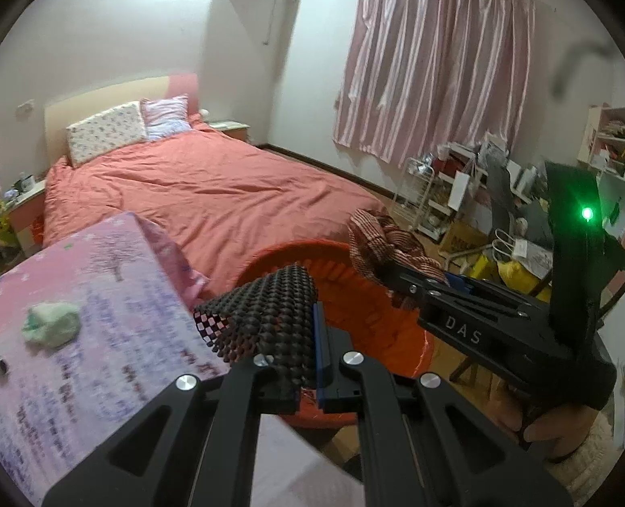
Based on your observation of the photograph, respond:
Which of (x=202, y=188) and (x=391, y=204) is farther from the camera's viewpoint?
(x=391, y=204)

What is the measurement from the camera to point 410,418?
6.2cm

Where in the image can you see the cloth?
(382, 242)

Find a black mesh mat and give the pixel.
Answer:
(268, 311)

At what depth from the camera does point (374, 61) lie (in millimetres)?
1727

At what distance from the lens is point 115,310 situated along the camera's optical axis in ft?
0.700

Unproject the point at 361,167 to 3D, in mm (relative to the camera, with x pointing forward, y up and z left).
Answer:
(2412, 880, -505)

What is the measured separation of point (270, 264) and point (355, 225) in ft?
0.616

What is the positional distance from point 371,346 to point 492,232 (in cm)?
160.7

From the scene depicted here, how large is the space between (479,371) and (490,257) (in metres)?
0.739

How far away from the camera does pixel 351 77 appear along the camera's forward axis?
1929 mm

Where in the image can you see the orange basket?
(390, 343)

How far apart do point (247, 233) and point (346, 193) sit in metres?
0.555

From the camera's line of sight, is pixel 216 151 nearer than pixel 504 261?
No

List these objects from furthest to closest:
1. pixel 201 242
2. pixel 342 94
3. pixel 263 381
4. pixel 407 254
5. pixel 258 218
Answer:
pixel 342 94 → pixel 258 218 → pixel 201 242 → pixel 407 254 → pixel 263 381

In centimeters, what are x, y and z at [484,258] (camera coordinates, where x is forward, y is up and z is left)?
(137.1, -3.6, -115.6)

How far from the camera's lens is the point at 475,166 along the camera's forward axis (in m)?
1.389

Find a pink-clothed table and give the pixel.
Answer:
(87, 311)

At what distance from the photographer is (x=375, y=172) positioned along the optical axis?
2338 mm

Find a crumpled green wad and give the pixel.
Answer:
[51, 323]

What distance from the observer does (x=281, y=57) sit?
7.355ft

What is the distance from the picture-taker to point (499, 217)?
993 mm
